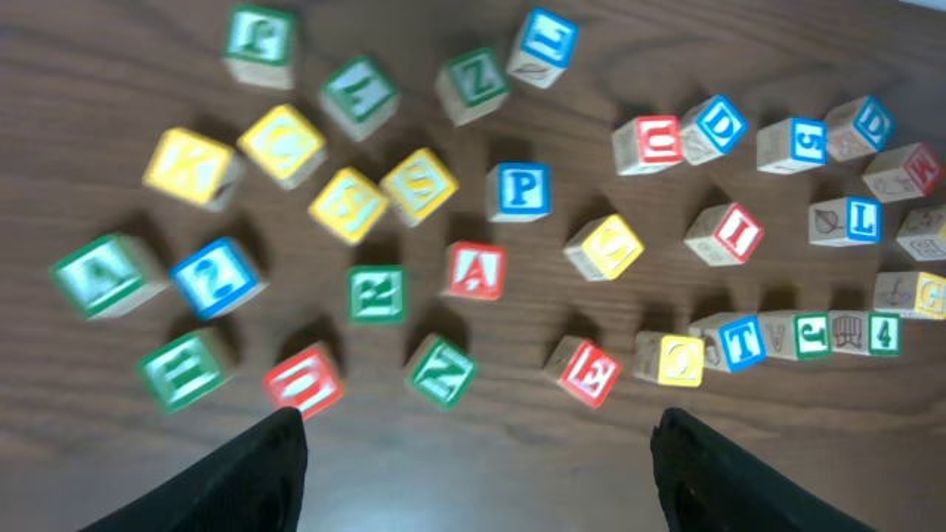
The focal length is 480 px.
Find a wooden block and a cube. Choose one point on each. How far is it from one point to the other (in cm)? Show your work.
Wooden block: at (284, 142), depth ~ 24.7 cm
Cube: at (218, 280), depth ~ 23.7 cm
Gap across the image ~ 7.6 cm
Depth gap = 24.7 - 23.7 = 1.0 cm
Total distance = sqrt(gap across the image**2 + depth gap**2) = sqrt(7.6**2 + 1.0**2) = 7.7 cm
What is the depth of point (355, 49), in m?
0.29
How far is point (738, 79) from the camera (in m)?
0.35
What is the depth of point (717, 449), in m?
0.07
